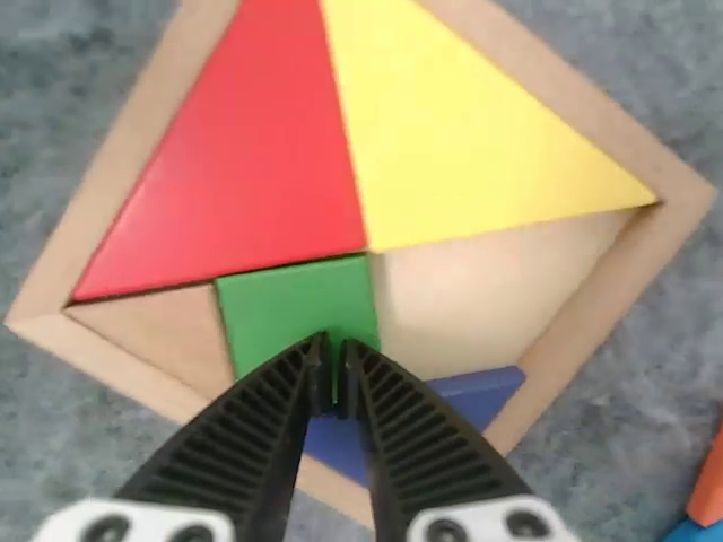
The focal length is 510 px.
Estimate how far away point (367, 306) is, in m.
0.120
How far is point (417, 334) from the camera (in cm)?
13.1
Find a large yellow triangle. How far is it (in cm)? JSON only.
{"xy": [460, 155], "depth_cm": 11.4}
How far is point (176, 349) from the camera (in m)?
0.119
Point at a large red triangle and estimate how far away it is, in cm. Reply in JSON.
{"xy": [244, 189], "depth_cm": 11.1}
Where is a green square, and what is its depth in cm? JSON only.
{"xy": [272, 307], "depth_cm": 11.8}
